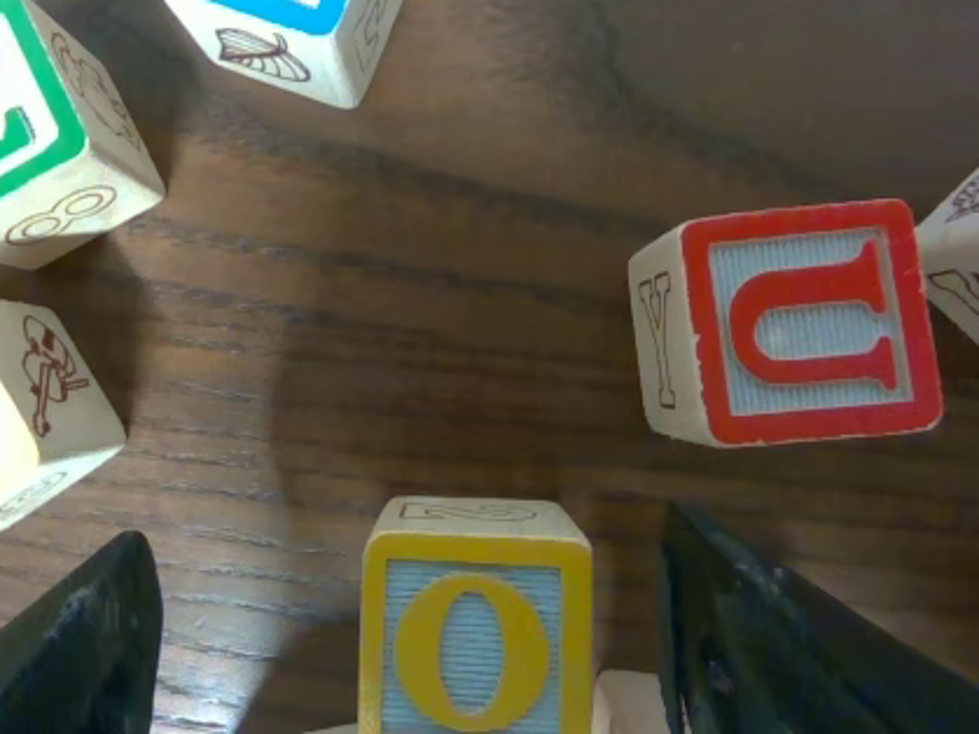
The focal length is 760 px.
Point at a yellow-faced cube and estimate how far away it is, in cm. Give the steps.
Position in the image: (475, 629)
Opposite edges: (363, 615), (589, 615)
Size in pixels = 589 - 363 = 226 px
True size ≈ 2.9 cm
Depth = focal length × true size / size in pixels = 760 × 2.9 / 226 = 9.8 cm
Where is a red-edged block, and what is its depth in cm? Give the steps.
Position in the image: (781, 314)
Opposite edges: (773, 212), (795, 440)
Size in pixels = √((795 - 773)² + (440 - 212)²) = 229 px
True size ≈ 2.9 cm
Depth = focal length × true size / size in pixels = 760 × 2.9 / 229 = 9.6 cm
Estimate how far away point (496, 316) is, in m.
0.130
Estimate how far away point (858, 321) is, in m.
0.096
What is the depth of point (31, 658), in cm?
6.6
